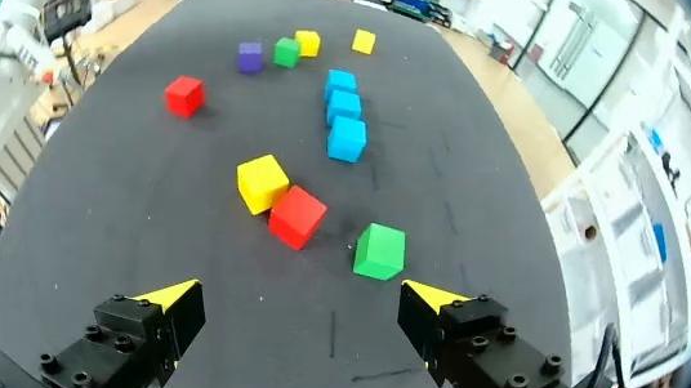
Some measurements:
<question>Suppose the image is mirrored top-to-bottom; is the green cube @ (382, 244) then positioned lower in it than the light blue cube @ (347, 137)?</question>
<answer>No.</answer>
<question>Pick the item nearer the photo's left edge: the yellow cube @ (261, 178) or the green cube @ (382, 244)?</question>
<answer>The yellow cube.</answer>
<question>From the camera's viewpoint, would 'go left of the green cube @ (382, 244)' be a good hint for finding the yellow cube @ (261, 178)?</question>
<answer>Yes.</answer>
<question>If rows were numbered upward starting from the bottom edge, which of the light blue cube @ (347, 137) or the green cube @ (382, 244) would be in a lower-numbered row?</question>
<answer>The green cube.</answer>
